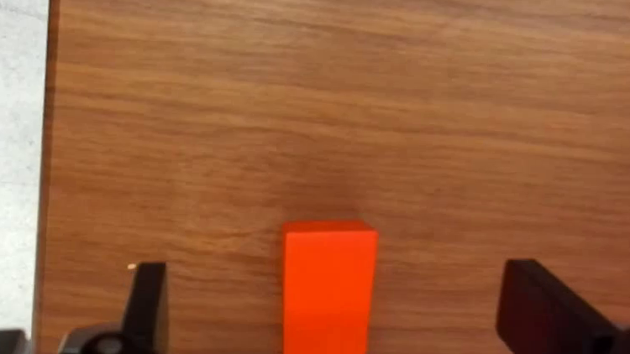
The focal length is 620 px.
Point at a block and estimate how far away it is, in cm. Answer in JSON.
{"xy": [328, 247], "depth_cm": 21.0}
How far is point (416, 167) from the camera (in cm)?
23.3
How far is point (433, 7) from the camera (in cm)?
22.6
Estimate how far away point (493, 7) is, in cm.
22.5
